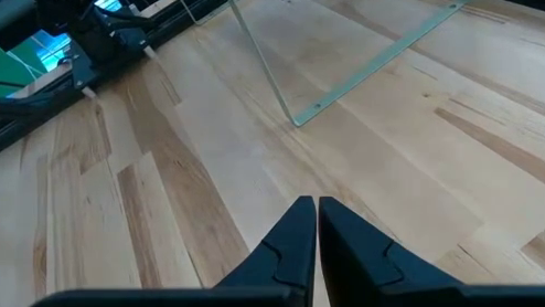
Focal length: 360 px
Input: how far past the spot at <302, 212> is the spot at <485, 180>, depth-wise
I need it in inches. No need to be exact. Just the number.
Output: 5
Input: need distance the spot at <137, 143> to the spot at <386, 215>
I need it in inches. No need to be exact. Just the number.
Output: 11
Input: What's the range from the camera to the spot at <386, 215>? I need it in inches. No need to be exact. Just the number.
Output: 9
